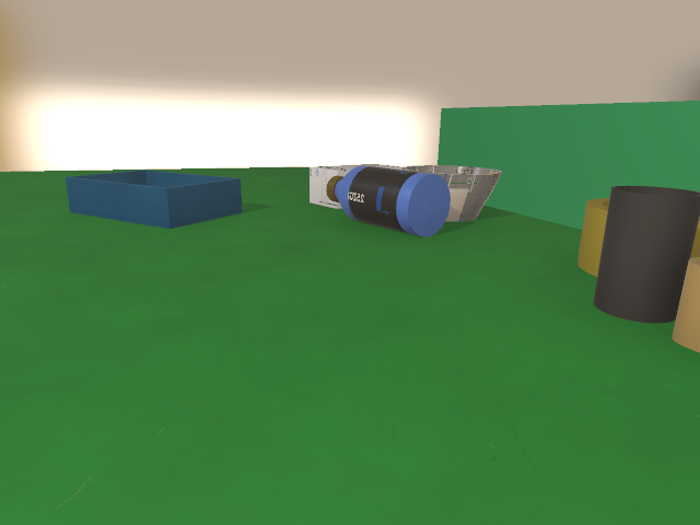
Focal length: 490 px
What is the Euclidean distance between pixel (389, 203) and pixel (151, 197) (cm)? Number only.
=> 23.2
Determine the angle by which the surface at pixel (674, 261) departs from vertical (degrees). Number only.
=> 1
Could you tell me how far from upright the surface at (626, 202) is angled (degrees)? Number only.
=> 0
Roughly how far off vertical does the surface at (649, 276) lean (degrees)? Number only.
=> 1
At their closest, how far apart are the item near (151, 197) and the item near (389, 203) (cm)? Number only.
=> 9.7
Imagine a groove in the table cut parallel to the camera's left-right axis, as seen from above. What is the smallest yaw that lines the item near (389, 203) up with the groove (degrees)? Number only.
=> 50
